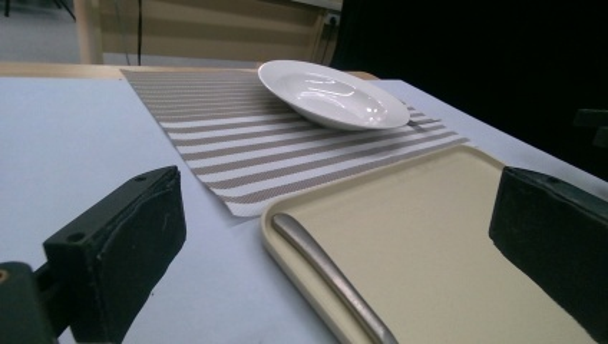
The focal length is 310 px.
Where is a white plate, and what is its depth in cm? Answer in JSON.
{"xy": [336, 99], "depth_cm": 48.3}
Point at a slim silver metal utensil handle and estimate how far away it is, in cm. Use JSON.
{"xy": [287, 227], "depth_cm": 22.2}
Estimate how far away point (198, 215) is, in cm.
22.0
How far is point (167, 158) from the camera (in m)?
0.265
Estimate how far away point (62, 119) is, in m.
0.271
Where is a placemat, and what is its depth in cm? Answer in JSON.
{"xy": [258, 154], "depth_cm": 30.8}
